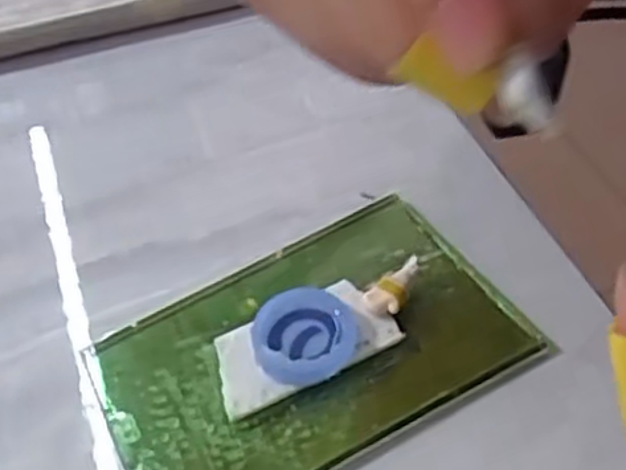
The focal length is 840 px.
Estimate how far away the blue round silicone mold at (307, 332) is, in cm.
21.6
